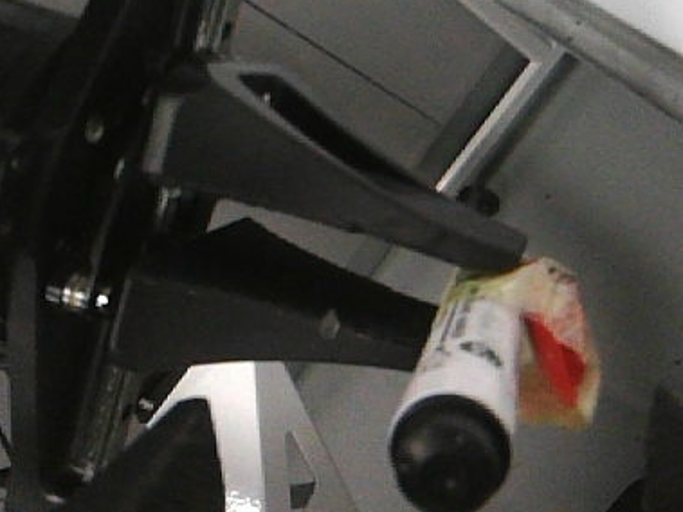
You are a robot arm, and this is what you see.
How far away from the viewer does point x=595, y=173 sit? 130.5 cm
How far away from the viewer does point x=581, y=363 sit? 16.3 cm
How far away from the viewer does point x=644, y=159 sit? 125.0 cm
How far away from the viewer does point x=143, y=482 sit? 9.2 cm
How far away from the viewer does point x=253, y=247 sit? 21.4 cm
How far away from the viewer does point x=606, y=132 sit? 130.6 cm
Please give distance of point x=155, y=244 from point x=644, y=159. 116.6 cm
